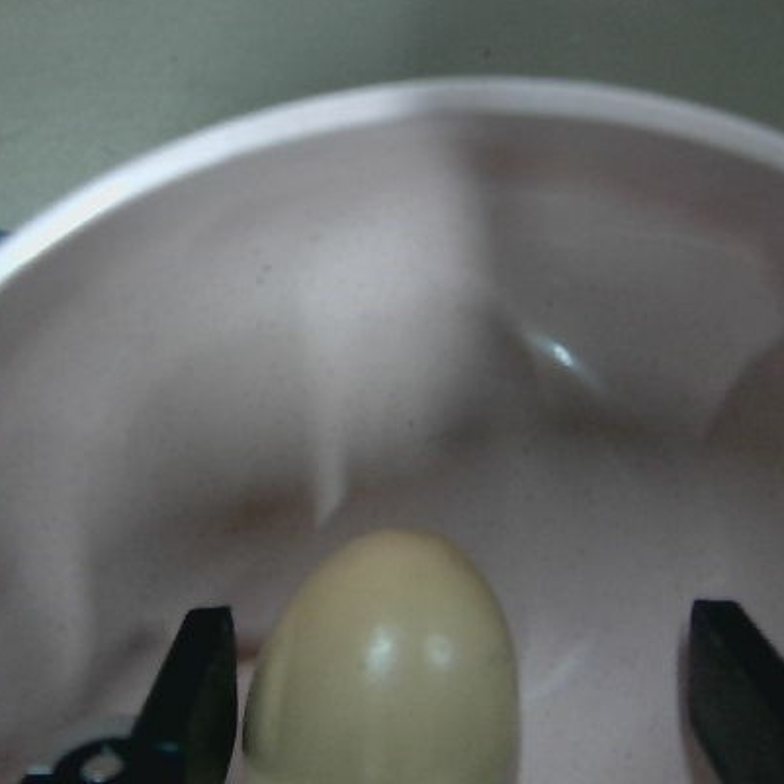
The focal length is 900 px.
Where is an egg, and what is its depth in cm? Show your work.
Pixel: (376, 655)
Opposite edges: (261, 656), (515, 656)
Apparent size = 515 - 261 = 254 px
True size ≈ 3.9 cm
Distance from the camera = focal length × true size / apparent size = 900 × 3.9 / 254 = 13.8 cm
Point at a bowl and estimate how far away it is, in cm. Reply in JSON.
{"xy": [440, 98], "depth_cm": 13.3}
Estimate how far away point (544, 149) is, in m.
0.142
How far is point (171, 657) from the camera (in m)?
0.132
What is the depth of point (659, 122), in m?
0.152
